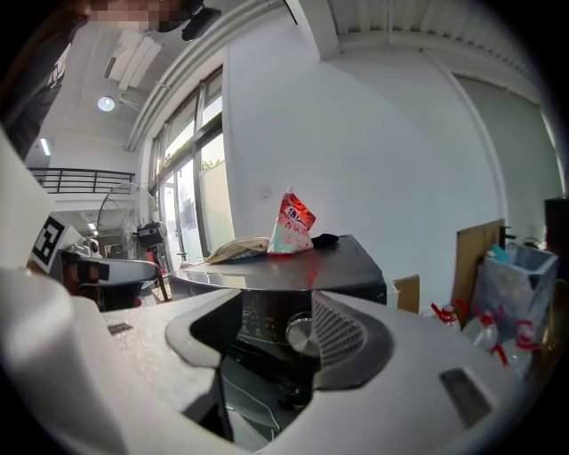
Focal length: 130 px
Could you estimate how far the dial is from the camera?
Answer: roughly 15.6 cm
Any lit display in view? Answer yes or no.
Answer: no
